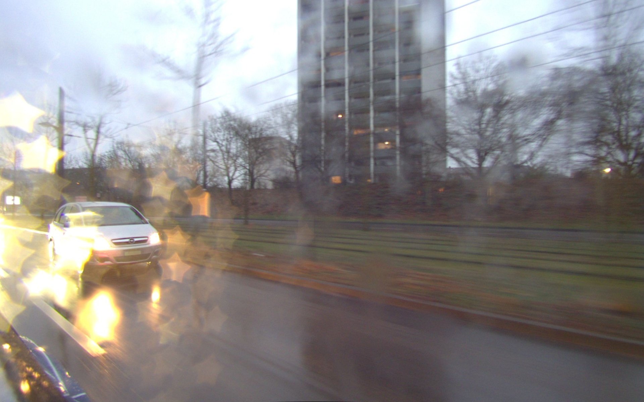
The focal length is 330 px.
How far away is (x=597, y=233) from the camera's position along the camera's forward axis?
56.1 ft

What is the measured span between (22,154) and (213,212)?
65.4 feet

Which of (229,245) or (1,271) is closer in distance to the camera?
(1,271)

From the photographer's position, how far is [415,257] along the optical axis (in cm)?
851

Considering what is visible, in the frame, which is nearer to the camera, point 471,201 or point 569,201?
point 569,201

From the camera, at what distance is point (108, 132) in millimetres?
17223

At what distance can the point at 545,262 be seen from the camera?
735 centimetres

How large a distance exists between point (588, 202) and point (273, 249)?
20709 mm

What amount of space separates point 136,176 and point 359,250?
61028 mm

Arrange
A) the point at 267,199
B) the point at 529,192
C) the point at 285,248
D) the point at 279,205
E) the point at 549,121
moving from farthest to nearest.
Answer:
the point at 267,199 → the point at 279,205 → the point at 549,121 → the point at 529,192 → the point at 285,248

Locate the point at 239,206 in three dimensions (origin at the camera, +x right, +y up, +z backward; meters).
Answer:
(-9.73, -0.78, -41.86)

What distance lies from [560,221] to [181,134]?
29.8m

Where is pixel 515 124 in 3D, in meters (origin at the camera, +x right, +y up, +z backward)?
(15.63, 5.81, -26.43)

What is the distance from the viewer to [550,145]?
24.9m

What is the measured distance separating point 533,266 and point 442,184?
78.9ft

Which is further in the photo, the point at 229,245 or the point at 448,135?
the point at 448,135

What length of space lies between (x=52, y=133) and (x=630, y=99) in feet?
99.1

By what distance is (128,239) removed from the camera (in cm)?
831

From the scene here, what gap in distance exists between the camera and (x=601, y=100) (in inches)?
160

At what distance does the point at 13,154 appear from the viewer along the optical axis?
2989 cm

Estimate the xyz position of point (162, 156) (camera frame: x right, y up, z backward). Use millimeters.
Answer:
(-23226, 6307, -50181)

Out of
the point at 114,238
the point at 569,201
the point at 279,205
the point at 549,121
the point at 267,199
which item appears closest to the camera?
the point at 114,238

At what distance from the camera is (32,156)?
30.5 metres
